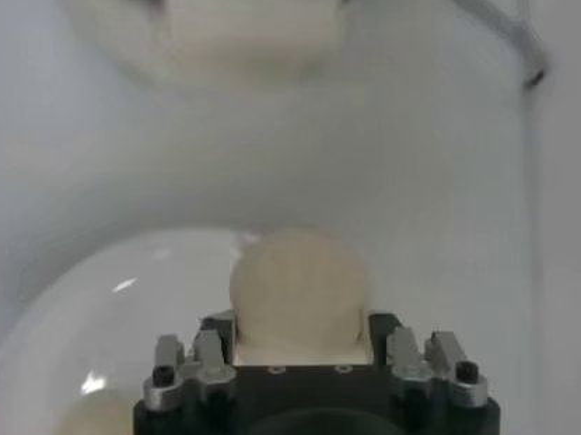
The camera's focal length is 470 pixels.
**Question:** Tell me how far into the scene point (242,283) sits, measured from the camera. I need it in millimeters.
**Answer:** Approximately 231 mm.

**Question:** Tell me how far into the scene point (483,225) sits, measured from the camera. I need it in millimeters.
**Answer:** Approximately 423 mm.

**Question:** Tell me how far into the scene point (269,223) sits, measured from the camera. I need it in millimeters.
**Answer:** Approximately 381 mm.

